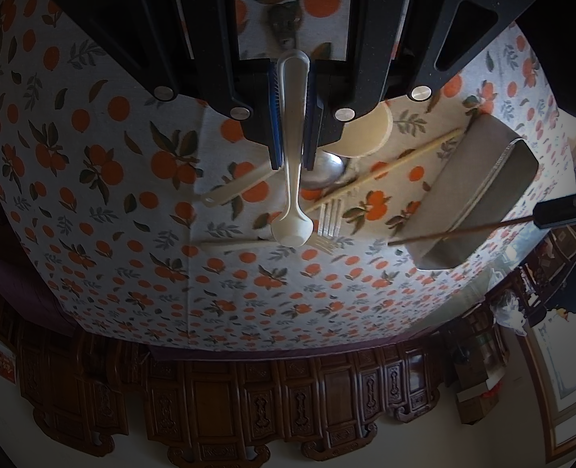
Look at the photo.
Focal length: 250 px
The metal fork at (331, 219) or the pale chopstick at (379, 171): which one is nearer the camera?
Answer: the pale chopstick
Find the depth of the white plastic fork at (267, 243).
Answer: 27.4 centimetres
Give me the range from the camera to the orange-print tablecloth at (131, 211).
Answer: 21.3 centimetres
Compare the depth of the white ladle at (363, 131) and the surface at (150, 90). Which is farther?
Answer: the white ladle at (363, 131)
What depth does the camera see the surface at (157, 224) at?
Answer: 23.1 centimetres
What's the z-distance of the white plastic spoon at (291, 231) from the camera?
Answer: 16.2 centimetres
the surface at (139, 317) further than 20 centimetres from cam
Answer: yes
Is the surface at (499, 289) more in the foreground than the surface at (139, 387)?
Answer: no
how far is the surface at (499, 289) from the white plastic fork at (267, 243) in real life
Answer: 198.7 centimetres
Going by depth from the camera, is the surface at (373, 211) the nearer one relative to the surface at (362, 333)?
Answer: yes
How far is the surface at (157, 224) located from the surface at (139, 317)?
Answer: 27.6 centimetres
